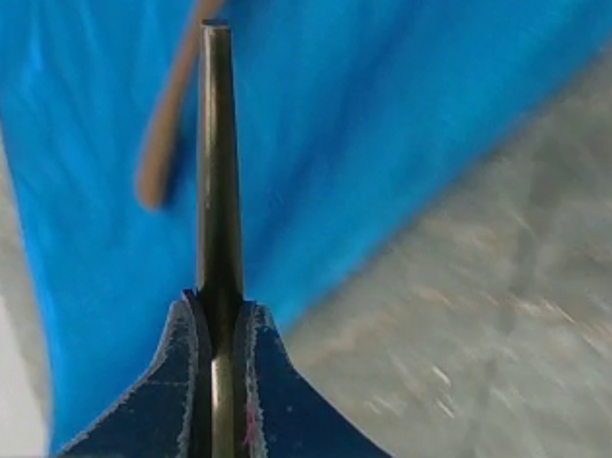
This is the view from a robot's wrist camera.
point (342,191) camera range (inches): 7.6
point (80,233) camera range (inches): 13.2
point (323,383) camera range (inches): 9.2
